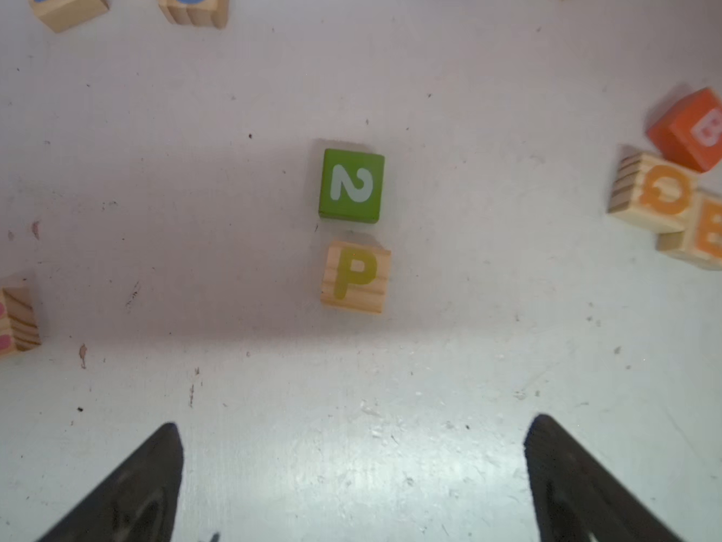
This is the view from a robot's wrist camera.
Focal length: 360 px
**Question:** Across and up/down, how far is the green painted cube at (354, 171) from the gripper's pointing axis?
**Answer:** Move the gripper 8 mm to the right and 37 mm up.

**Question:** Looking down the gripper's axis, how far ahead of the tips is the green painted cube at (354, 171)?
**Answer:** About 107 mm, forward only.

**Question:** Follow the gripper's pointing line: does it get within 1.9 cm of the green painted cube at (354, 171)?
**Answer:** No.

